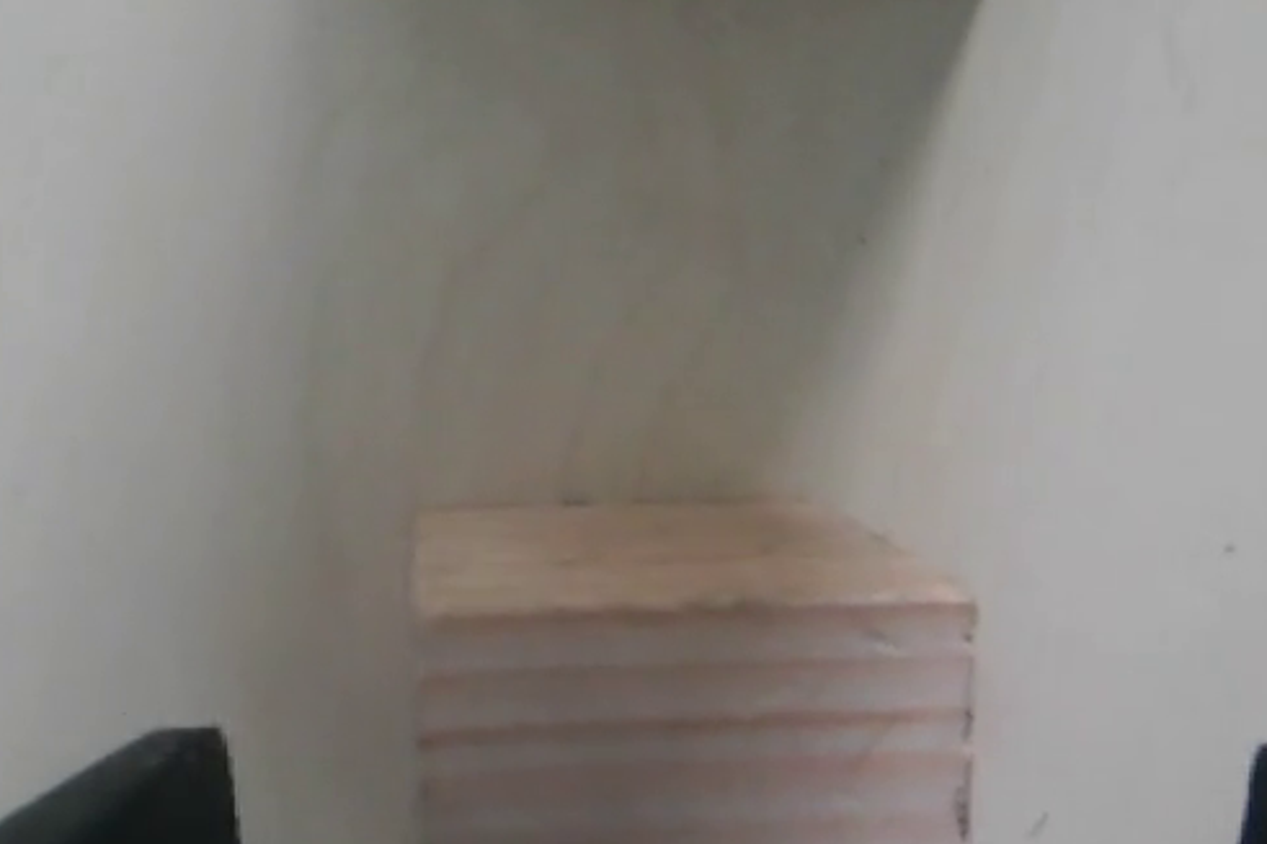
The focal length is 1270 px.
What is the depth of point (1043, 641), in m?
0.172
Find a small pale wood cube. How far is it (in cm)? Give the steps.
Pixel: (698, 711)
Opposite edges: (423, 827), (968, 815)
Span in the image = sqrt((968 - 423)^2 + (827 - 815)^2) = 545 px
True span ≈ 4.8 cm
Depth = focal length * true span / span in the image = 1270 * 4.8 / 545 = 11.2 cm
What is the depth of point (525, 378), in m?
0.150
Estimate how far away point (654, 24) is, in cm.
14.8
